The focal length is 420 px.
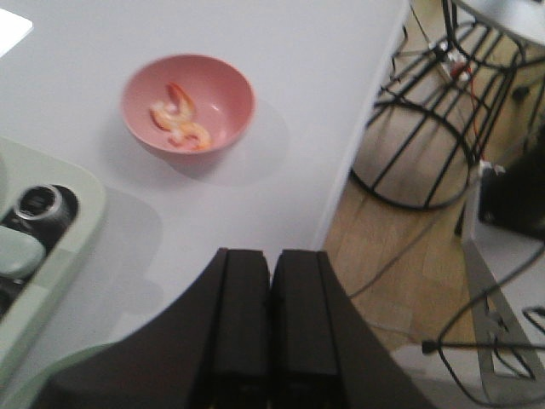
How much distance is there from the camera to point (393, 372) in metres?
0.07

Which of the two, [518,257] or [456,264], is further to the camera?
[456,264]

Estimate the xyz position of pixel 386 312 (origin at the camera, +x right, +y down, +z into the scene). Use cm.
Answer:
(32.8, 36.8, 122.0)

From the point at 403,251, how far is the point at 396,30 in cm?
86.9

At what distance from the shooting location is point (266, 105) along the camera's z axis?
0.51 meters

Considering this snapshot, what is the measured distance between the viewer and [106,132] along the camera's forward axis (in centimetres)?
45.7

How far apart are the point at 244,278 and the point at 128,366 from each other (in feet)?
0.12

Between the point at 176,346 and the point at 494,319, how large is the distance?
0.44 m

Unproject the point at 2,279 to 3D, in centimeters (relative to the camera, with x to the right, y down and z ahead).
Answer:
(-19.5, 6.8, 30.4)

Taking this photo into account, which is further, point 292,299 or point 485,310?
point 485,310

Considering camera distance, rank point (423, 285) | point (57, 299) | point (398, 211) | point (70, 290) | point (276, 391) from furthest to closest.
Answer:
point (398, 211)
point (423, 285)
point (70, 290)
point (57, 299)
point (276, 391)

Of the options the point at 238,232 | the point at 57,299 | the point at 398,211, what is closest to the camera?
the point at 57,299

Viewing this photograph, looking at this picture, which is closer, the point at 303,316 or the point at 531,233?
the point at 303,316

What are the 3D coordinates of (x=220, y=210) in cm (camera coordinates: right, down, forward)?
(-5.4, 2.6, 42.7)

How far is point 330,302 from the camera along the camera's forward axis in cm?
9.1

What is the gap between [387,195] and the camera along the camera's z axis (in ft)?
4.73

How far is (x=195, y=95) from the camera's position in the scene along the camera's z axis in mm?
473

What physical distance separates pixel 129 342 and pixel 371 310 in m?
1.23

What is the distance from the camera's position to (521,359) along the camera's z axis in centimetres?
39.6

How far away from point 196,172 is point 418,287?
103.0 cm

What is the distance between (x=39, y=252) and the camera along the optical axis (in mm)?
283

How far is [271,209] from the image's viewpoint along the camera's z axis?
43.6cm

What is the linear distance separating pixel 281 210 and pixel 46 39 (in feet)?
1.19
